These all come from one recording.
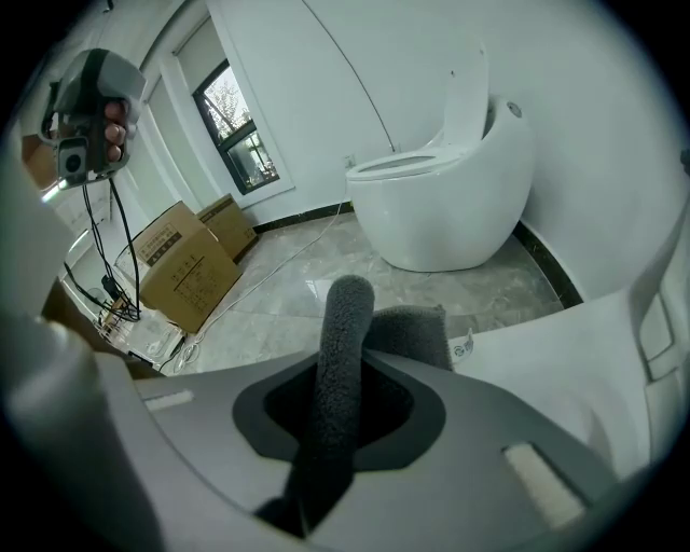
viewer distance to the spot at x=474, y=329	432mm
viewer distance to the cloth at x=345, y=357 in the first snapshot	85mm
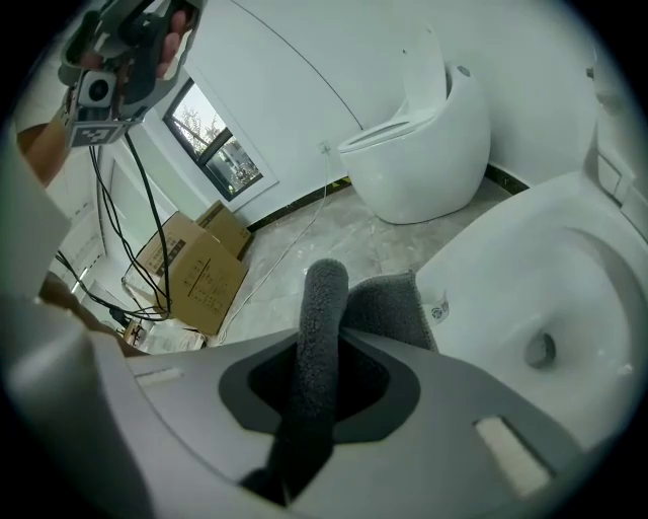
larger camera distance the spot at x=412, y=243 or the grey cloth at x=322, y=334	the spot at x=412, y=243
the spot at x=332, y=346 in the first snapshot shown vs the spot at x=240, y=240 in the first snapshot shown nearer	the spot at x=332, y=346 in the first snapshot shown
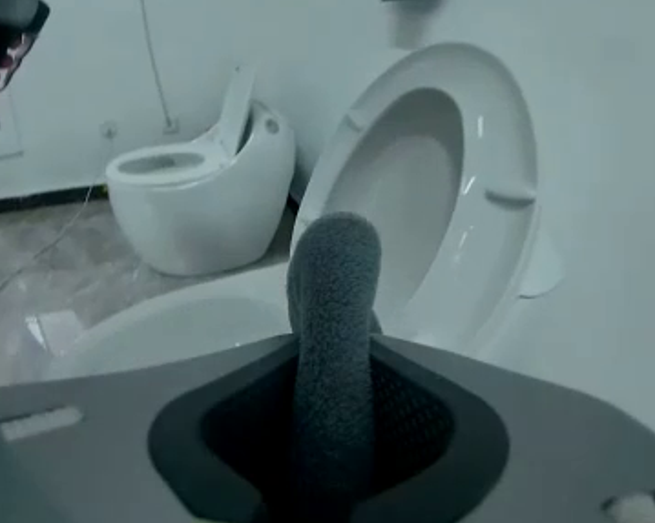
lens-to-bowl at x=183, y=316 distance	472mm
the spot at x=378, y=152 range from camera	375mm
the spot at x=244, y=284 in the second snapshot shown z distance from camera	1039mm
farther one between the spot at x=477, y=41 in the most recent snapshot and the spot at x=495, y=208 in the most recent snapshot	the spot at x=477, y=41 in the most recent snapshot
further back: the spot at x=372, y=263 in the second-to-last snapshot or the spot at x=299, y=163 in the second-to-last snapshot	the spot at x=299, y=163 in the second-to-last snapshot
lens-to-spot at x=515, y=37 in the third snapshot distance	362mm
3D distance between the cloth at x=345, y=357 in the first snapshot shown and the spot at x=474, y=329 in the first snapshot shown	557mm
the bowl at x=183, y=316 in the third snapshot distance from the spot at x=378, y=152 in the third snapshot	432mm
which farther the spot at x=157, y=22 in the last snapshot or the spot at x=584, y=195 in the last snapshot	the spot at x=157, y=22 in the last snapshot
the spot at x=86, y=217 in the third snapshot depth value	1172mm
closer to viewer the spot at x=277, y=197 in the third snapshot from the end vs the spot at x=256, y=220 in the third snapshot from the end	the spot at x=277, y=197 in the third snapshot from the end
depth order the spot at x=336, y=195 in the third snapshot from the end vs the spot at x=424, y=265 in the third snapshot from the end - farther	the spot at x=336, y=195 in the third snapshot from the end
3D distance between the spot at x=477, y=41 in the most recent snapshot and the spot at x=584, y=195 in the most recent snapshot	398mm
